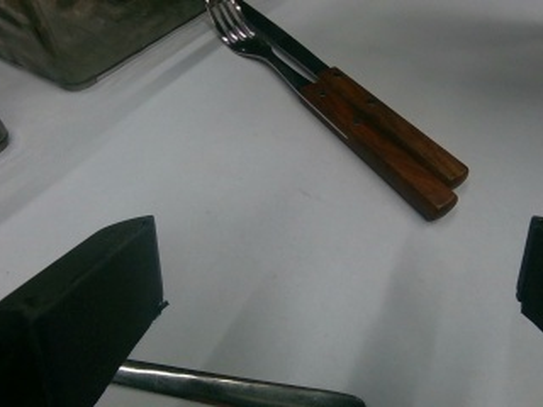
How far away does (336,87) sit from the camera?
0.20 m

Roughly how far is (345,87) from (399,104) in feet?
0.12

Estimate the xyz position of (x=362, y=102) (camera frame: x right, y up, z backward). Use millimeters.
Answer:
(48, 53, -189)

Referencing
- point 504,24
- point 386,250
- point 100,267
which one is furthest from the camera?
point 504,24

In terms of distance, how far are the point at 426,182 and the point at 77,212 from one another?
0.14 m

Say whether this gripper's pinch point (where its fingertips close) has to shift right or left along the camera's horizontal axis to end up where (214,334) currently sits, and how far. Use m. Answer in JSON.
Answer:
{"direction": "left", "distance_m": 0.039}

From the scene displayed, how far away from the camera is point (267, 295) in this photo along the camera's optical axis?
5.27 inches

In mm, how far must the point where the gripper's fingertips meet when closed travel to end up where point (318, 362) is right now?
46

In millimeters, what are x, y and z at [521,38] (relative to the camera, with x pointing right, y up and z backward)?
(194, 129, -267)

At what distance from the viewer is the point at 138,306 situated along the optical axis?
0.08 m

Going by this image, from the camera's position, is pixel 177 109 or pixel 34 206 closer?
pixel 34 206

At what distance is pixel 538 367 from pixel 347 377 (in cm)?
6.9

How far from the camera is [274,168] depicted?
17.2 centimetres

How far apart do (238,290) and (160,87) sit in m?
0.13

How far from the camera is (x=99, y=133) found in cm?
18.2

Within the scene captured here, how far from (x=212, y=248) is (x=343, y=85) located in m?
0.12

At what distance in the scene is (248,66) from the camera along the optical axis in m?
0.22

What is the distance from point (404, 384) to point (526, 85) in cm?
21.6

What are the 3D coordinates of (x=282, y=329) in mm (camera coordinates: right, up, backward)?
(4, -43, -126)

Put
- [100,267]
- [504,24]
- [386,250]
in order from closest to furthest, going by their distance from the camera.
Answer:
[100,267] → [386,250] → [504,24]

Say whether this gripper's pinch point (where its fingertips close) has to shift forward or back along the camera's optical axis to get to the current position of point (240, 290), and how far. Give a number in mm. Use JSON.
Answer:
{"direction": "forward", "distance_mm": 23}

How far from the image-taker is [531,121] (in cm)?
20.4

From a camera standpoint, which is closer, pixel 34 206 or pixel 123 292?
pixel 123 292

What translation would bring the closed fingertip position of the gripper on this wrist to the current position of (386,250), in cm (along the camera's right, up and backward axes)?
(2.7, -1.2, -3.5)

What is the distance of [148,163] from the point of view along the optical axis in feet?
0.56

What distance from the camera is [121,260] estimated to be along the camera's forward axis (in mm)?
72

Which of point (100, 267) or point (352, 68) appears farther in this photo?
point (352, 68)
